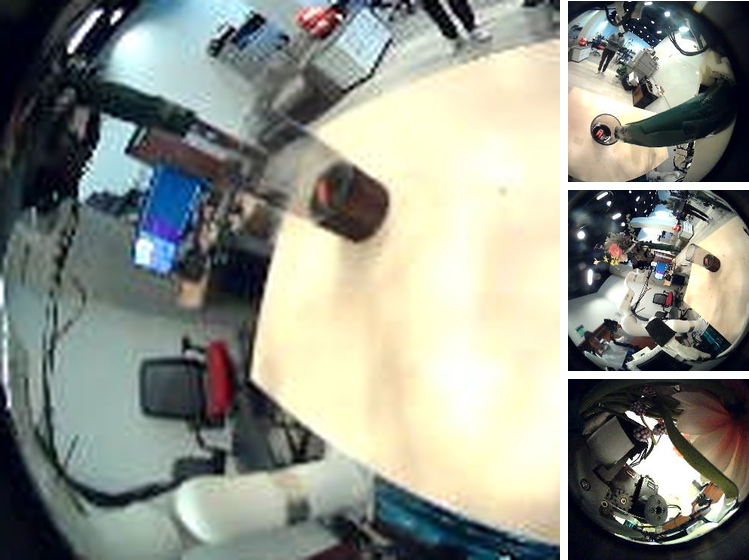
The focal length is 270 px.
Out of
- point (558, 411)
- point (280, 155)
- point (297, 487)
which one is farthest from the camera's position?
point (297, 487)

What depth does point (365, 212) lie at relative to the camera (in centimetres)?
41.1

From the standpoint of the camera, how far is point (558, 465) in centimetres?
12.8

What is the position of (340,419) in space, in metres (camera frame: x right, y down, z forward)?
(0.077, 0.229, 0.432)

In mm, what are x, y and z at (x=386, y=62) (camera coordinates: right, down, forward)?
(716, -2157, 2138)

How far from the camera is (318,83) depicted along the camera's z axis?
254.8cm

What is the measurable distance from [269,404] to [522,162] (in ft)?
8.04

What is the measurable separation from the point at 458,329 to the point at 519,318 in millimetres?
78

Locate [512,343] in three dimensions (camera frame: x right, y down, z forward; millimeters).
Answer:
(222, 74, 199)

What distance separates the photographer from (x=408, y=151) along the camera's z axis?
0.42 meters

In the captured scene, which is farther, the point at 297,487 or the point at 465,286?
the point at 297,487

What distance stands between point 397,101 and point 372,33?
2.70 meters

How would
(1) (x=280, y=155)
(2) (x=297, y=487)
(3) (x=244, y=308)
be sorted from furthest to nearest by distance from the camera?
(3) (x=244, y=308), (2) (x=297, y=487), (1) (x=280, y=155)

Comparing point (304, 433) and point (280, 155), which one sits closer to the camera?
point (280, 155)

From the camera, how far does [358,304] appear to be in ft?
1.44

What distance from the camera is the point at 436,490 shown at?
0.827 feet

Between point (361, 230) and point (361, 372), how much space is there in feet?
0.74

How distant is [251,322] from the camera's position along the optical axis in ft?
9.02

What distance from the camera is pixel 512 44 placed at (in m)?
0.90

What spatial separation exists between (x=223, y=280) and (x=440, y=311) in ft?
7.30

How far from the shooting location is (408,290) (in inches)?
13.68

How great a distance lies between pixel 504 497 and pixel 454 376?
15.7cm

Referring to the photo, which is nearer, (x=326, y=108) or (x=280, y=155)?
(x=280, y=155)
